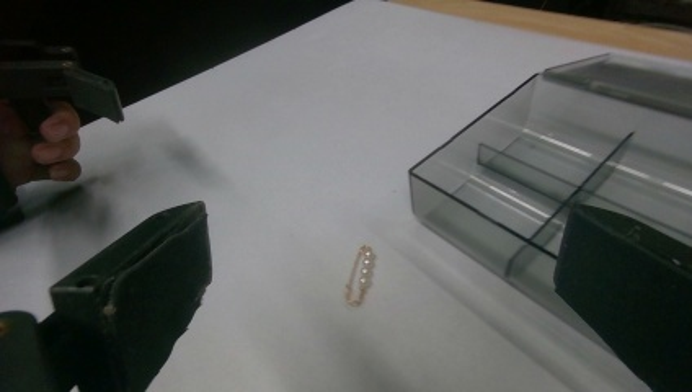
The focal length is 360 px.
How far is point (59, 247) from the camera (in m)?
0.26
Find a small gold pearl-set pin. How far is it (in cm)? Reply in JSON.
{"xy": [359, 275], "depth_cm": 19.9}
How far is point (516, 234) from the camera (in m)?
0.15
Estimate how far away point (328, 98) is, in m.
0.33
